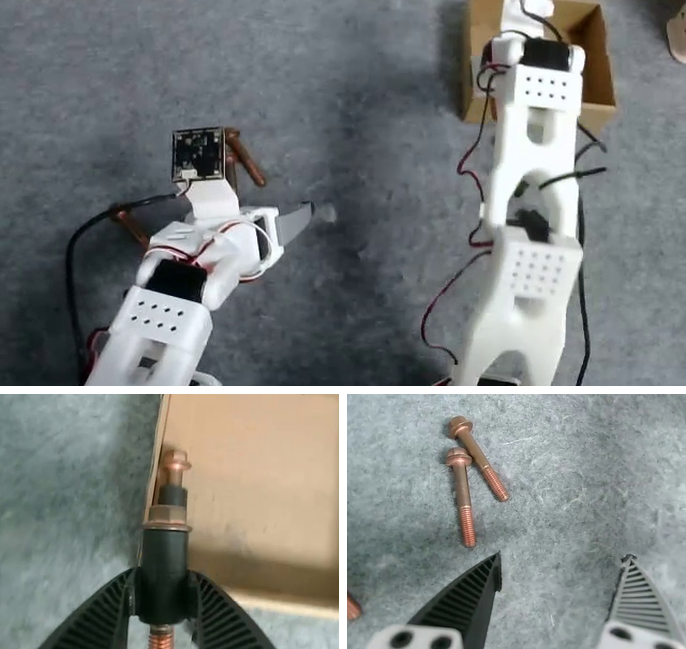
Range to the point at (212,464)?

About 8.9 inches.

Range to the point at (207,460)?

About 8.9 inches.

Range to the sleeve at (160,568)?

About 4.7 inches.

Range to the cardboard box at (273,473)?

About 8.9 inches.

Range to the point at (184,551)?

About 5.0 inches.

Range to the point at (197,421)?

About 9.0 inches.

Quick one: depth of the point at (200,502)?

About 8.7 inches.

